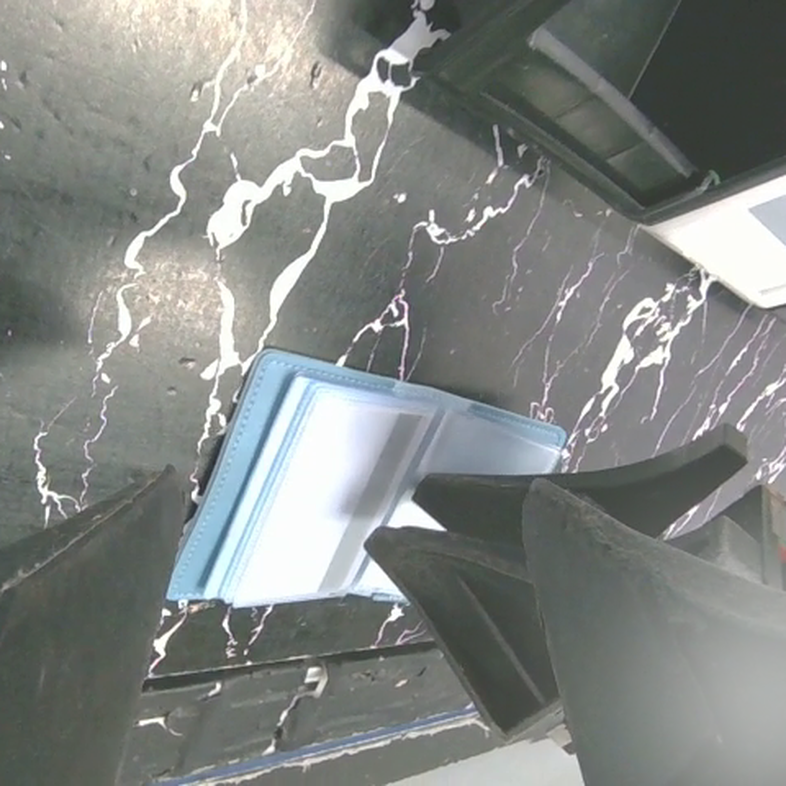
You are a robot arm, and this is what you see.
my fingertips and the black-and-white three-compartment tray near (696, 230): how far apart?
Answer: 17.3cm
